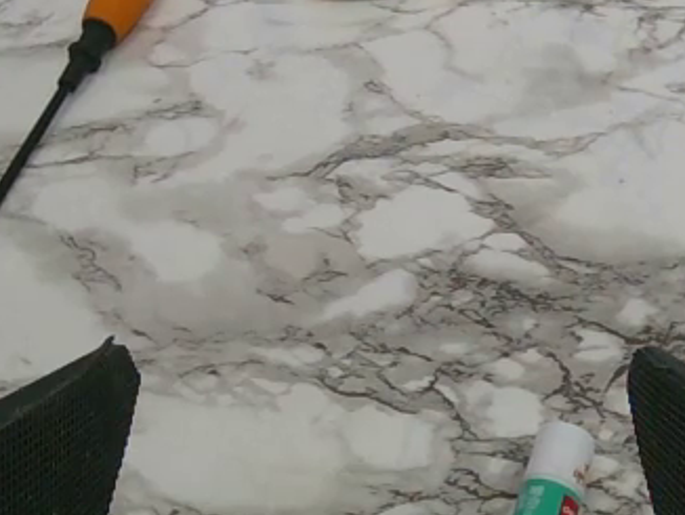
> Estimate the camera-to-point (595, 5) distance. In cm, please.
45.5 cm.
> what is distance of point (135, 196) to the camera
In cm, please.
37.5 cm.
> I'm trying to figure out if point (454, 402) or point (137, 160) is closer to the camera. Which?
Point (454, 402).
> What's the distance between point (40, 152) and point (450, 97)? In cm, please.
19.7 cm.
